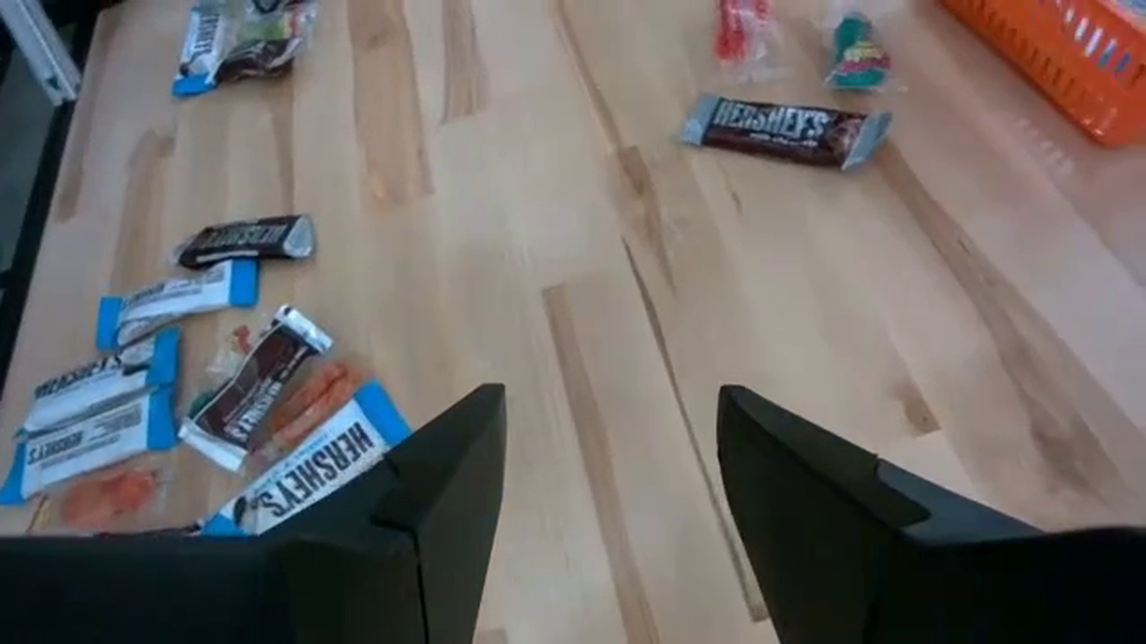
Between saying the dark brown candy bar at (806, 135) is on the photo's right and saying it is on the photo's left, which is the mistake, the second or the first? the second
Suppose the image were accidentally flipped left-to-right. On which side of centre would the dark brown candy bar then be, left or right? left
